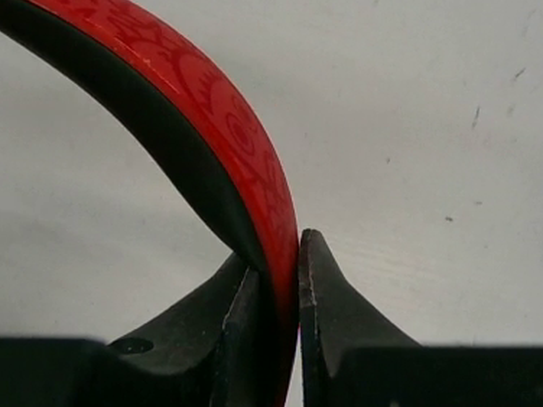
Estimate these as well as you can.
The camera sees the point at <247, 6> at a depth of 14.3 in.
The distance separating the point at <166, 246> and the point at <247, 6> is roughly 6.3 in.
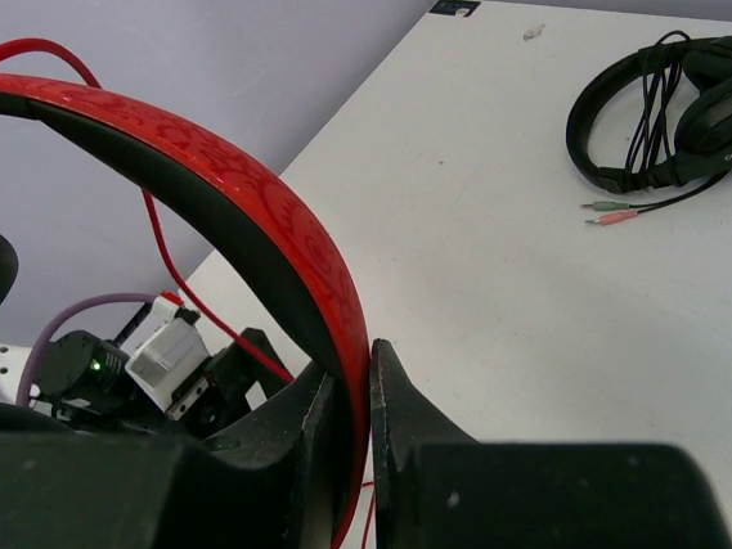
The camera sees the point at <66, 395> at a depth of 15.6 in.
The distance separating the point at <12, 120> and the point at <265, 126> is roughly 14.1 in.
